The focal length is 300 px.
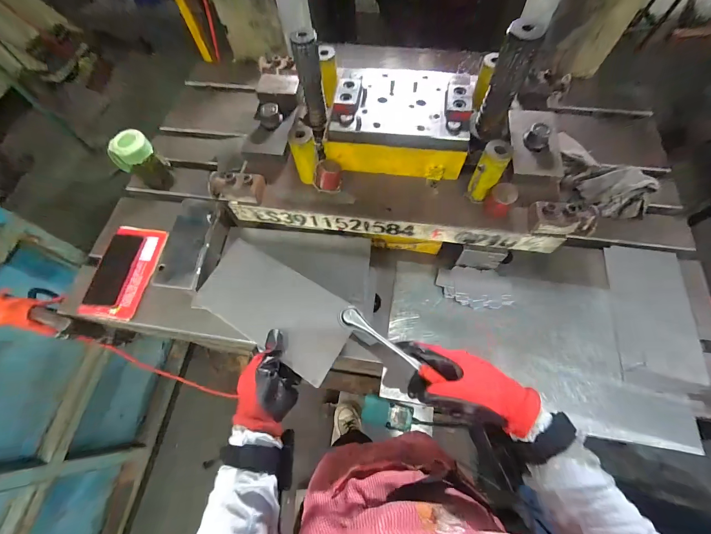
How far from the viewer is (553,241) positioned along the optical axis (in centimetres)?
51.2

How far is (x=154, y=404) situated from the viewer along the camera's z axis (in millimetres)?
1318

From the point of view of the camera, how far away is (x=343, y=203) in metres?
0.549

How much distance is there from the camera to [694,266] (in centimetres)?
60.9

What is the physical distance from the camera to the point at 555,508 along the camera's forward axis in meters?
0.309

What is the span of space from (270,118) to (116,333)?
58.3 cm

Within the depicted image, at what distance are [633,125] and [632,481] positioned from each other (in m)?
1.609

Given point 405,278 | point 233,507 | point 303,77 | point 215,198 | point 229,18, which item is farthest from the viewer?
point 229,18

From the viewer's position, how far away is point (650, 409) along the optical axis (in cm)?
50.0

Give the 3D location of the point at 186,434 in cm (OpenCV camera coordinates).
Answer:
(-88.1, 87.5, 158.7)

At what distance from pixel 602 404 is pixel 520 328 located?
168 millimetres

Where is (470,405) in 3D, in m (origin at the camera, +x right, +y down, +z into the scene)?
(0.123, 0.147, 0.325)

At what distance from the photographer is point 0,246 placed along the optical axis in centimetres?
70.8

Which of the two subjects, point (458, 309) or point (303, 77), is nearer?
point (303, 77)

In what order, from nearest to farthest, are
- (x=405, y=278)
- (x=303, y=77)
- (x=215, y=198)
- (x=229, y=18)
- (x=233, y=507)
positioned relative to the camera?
(x=233, y=507) → (x=303, y=77) → (x=215, y=198) → (x=405, y=278) → (x=229, y=18)

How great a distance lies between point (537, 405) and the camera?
1.090 feet

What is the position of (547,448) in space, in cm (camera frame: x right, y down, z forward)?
(20.0, 18.9, 31.8)

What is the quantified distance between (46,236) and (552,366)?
3.983 feet

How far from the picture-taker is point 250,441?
35.7cm

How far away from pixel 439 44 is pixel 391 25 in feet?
1.033

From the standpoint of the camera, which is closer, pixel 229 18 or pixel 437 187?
pixel 437 187

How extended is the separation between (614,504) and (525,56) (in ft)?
1.695

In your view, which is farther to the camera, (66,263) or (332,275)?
(66,263)
